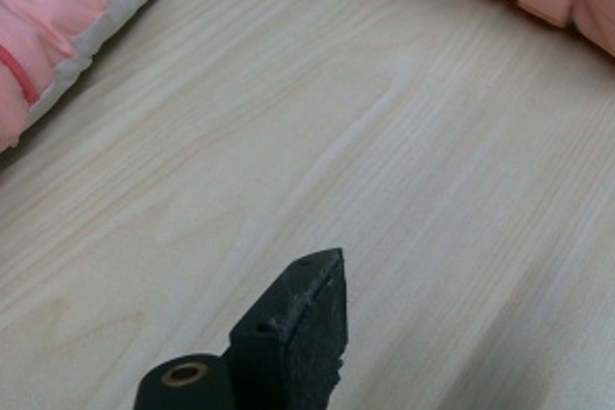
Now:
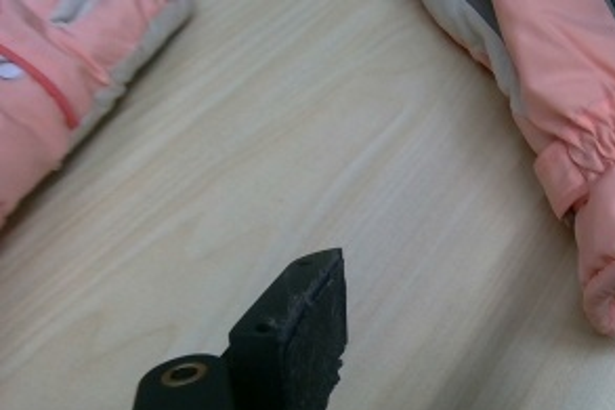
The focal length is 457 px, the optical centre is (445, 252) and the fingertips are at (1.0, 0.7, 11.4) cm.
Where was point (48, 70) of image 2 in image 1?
[3, 37]
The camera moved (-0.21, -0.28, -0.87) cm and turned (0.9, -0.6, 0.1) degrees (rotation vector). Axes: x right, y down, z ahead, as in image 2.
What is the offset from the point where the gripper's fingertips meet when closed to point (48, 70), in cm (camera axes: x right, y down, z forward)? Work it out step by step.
In image 1: (3, 37)
Lens distortion: small, but the parallax is too slight for a reliable depth
Depth by eye ≈ 14.4 cm
Right of the camera = (x − centre x) × depth ÷ focal length = (48 − 445) × 14.4 ÷ 457 = -12.5 cm
Down from the camera = (y − centre y) × depth ÷ focal length = (70 − 252) × 14.4 ÷ 457 = -5.7 cm
Offset = (right, down, depth) − fingertips = (-12.5, -5.7, 14.4) − (1.0, 0.7, 11.4) = (-13.5, -6.4, 3.0) cm
If I closed now, would that point be between the fingertips? no
